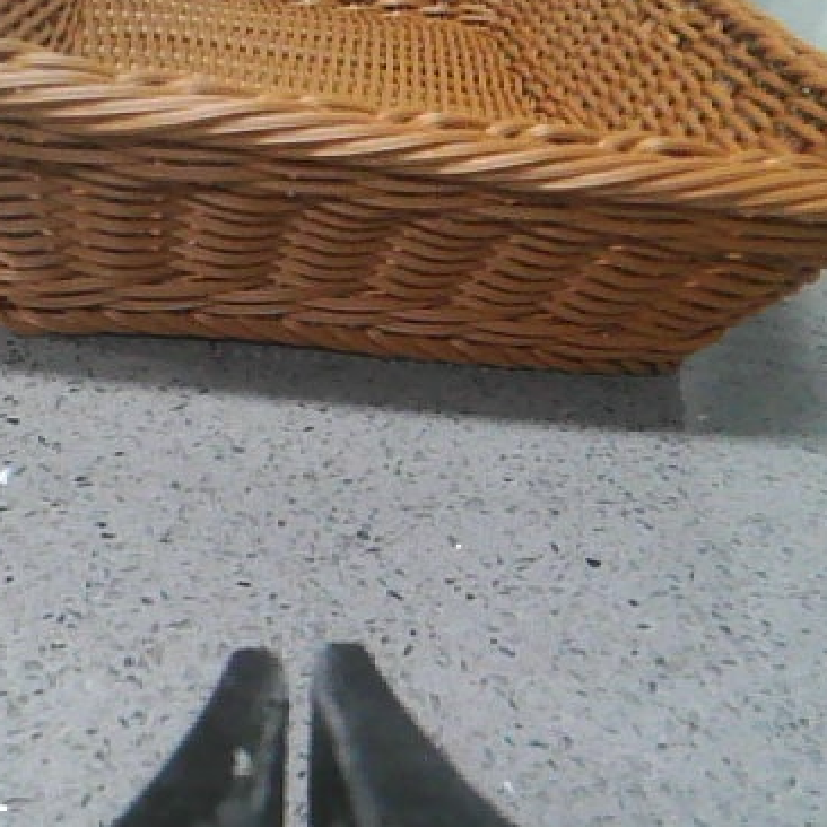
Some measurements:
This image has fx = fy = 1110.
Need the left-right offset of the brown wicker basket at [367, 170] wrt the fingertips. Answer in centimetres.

1.5 right

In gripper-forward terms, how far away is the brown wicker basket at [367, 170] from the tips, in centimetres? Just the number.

11.1

